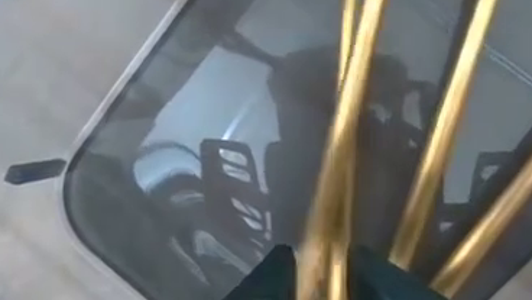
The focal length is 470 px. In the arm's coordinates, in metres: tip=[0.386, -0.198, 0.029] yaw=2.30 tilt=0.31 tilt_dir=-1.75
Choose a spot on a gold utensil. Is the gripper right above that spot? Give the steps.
Gold utensil: at (333, 193)
Going straight down, the gripper lands at: (336, 239)
Offset right in the picture ≈ -0.001 m
Offset up in the picture ≈ 0.012 m
Picture right, in the arm's axes = (cos(yaw), sin(yaw)) = (cos(2.30), sin(2.30)) = (-0.666, 0.746)
Picture up, in the arm's axes = (-sin(yaw), cos(yaw)) = (-0.746, -0.666)
Move = offset right × picture right + offset up × picture up = -0.001 × (-0.666, 0.746) + 0.012 × (-0.746, -0.666) = (-0.008, -0.009) m
Target = tip + move = (0.386, -0.198) + (-0.008, -0.009) = (0.378, -0.207) m
Length of the move = √((-0.008)² + (-0.009)²) = 0.012 m
Lined up (within 0.02 m)? 0.012 < 0.02, so yes
